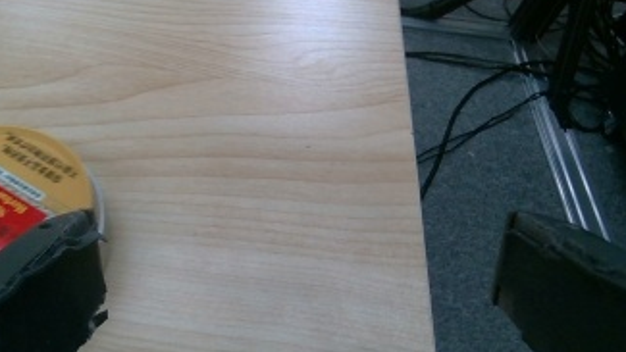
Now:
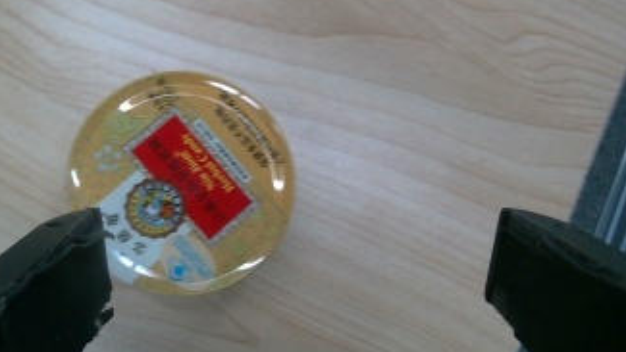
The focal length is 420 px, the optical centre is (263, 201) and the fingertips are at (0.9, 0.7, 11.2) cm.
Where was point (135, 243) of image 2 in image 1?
out of view
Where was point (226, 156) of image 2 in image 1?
[16, 183]
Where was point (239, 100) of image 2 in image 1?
[27, 137]
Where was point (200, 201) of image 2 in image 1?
out of view
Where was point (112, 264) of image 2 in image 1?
out of view
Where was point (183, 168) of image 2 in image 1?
out of view
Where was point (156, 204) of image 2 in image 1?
out of view
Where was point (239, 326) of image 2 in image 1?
out of view
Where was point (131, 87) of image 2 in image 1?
out of view
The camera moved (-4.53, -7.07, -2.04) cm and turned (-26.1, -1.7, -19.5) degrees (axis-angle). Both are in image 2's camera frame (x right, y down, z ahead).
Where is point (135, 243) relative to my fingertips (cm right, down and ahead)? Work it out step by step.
Match in image 1: out of view, so can't triangulate
Depth by eye ~ 12.6 cm
Right of the camera = (x - centre x) * depth / focal length = (135 - 263) * 12.6 / 420 = -3.8 cm
Down from the camera = (y - centre y) * depth / focal length = (243 - 201) * 12.6 / 420 = 1.3 cm
From the fingertips = (right, down, depth) - fingertips = (-3.8, 1.3, 12.6) - (0.9, 0.7, 11.2) = (-4.7, 0.6, 1.4) cm
Is that point where the fingertips would close? maybe
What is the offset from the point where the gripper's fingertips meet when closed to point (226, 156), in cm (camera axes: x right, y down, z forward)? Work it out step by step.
Match in image 1: (16, 183)
Lens distortion: small
Corrected for the turn = (16, 183) rotated by (26.1, 1.7, 19.5) degrees = (47, -122)
Disparity in y = -122 - 156 = -278 px
Pixels from centre = -122 - 201 = -323 px
Depth = (focal length * move down - pixels from centre * move ahead) / disparity = (420 * (-7.07) - (-323) * (-2.04)) / (-278) = (-2969.4 - 658.92) / (-278) = -3628.32 / (-278) = 13.1 cm
Right of the camera = (x - centre x) * depth / focal length = (226 - 263) * 13.1 / 420 = -1.2 cm
Down from the camera = (y - centre y) * depth / focal length = (156 - 201) * 13.1 / 420 = -1.4 cm
From the fingertips = (right, down, depth) - fingertips = (-1.2, -1.4, 13.1) - (0.9, 0.7, 11.2) = (-2.1, -2.1, 1.9) cm
Is that point where the fingertips would close? no
